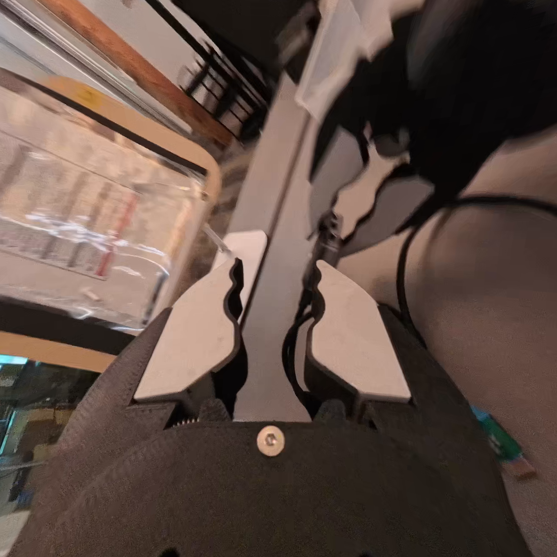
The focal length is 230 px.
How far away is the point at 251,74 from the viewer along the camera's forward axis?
6.843 feet

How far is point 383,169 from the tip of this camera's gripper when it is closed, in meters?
0.252

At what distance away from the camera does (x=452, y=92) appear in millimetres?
61

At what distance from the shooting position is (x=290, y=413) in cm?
28.5

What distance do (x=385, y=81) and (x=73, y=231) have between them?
1.162 feet

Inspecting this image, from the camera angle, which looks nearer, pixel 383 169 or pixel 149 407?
pixel 149 407

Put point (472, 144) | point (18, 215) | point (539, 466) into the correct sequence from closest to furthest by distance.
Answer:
1. point (472, 144)
2. point (539, 466)
3. point (18, 215)

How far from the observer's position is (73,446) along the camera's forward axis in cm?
5.3

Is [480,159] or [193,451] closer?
[193,451]

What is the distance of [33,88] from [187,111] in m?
2.804

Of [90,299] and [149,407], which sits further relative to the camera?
[90,299]

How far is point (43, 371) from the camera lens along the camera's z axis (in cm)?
280.4

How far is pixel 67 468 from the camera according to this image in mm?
49

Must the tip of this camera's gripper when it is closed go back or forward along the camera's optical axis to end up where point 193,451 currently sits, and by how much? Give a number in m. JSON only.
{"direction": "back", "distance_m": 0.096}

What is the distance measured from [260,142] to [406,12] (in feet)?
1.787

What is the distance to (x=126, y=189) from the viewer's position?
1.021ft

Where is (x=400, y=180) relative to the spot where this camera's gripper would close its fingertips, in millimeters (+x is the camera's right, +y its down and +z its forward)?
(79, -54, 6)

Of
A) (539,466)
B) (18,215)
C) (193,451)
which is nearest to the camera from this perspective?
(193,451)

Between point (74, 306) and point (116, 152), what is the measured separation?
8.05 inches

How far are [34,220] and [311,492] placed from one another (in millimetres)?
388

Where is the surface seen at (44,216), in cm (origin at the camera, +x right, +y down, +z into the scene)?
(-27.8, -7.4, 27.8)

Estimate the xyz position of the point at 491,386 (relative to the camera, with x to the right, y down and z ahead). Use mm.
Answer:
(160, 81, 176)

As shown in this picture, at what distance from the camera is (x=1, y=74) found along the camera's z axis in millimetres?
259

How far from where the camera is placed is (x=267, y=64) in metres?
0.725

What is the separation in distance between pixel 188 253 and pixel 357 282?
228 mm

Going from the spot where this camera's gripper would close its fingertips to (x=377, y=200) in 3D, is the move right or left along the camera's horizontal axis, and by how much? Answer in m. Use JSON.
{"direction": "right", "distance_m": 0.070}

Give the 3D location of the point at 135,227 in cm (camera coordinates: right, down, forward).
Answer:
(-19.2, -6.9, 31.3)
